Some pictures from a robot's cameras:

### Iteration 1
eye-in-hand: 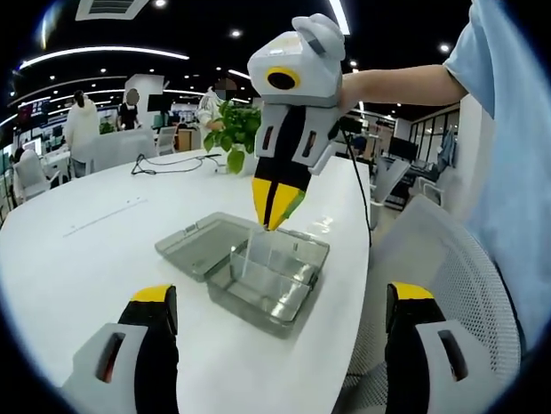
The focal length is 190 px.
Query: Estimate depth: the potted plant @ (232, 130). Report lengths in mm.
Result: 669 mm
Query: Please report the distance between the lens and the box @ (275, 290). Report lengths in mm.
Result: 233 mm
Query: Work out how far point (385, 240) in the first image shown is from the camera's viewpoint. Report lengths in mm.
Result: 338 mm

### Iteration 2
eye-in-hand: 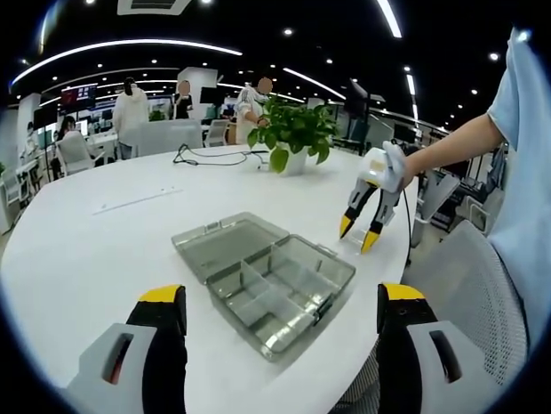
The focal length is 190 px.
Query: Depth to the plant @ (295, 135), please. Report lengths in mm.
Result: 649 mm
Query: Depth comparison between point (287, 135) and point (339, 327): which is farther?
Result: point (287, 135)

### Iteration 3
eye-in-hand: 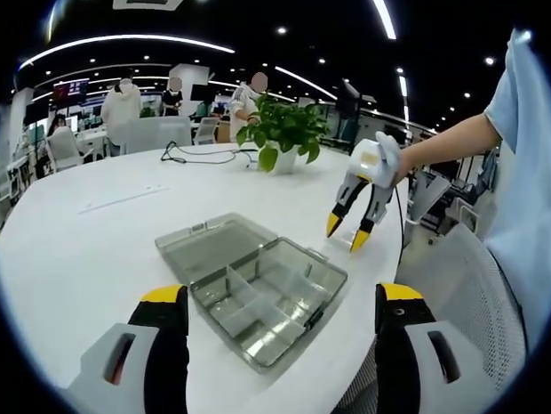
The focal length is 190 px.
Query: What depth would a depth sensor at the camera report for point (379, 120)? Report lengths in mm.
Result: 4564 mm

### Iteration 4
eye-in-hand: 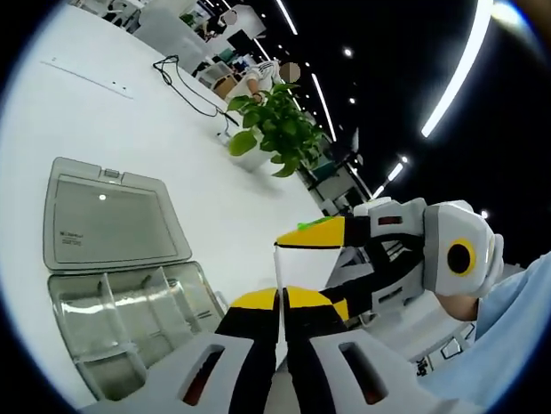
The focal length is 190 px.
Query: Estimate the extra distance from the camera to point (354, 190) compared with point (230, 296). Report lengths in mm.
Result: 4917 mm
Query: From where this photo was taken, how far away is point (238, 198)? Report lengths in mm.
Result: 474 mm
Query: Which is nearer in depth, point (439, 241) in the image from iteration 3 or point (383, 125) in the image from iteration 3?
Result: point (439, 241) in the image from iteration 3
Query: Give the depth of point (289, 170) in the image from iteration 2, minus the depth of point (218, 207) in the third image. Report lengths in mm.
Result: 296 mm

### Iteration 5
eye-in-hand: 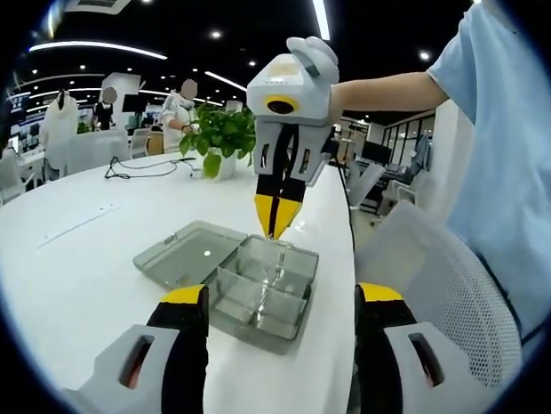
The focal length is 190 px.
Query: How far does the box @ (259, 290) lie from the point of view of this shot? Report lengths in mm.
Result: 206 mm
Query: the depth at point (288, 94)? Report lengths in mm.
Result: 126 mm
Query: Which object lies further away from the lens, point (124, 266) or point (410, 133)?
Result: point (410, 133)
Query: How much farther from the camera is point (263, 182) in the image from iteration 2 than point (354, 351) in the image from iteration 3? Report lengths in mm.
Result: 469 mm
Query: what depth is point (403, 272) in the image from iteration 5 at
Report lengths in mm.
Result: 233 mm
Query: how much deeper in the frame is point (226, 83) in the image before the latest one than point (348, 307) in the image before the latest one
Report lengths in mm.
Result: 3458 mm
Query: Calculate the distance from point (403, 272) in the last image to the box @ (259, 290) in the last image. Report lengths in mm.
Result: 223 mm
